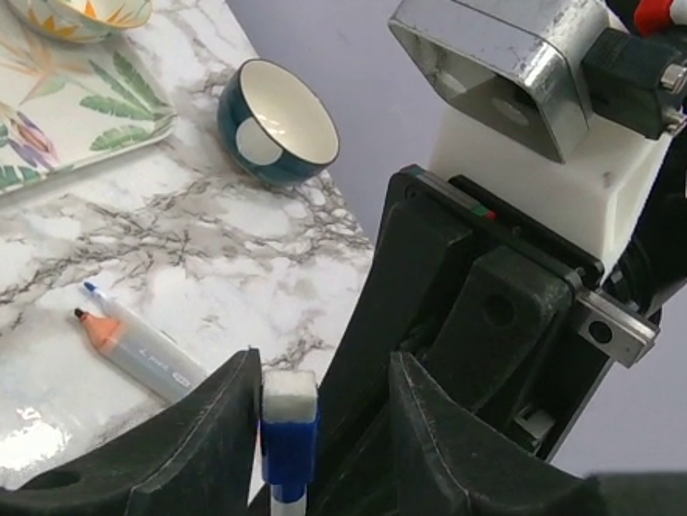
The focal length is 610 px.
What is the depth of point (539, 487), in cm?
7.1
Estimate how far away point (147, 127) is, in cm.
48.9
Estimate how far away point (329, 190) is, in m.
0.644
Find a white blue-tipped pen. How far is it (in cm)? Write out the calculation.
Pixel: (290, 415)
Opposite edges: (262, 463), (313, 463)
Size in the image = 313 − 262 = 51 px
True size ≈ 1.2 cm
Depth = focal length × true size ÷ size in the image = 610 × 1.2 ÷ 51 = 14.4 cm
